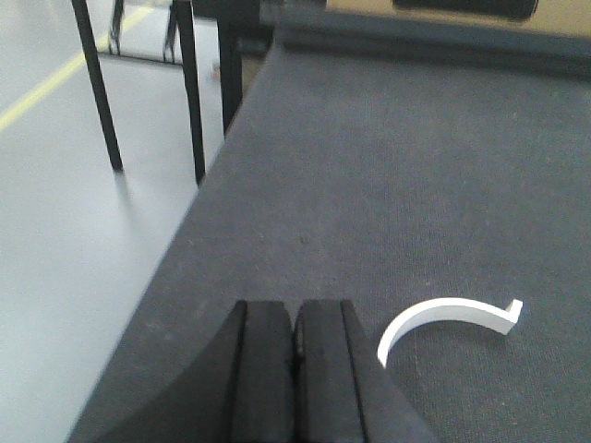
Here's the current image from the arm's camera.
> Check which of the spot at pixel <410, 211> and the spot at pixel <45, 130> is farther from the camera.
The spot at pixel <45, 130>
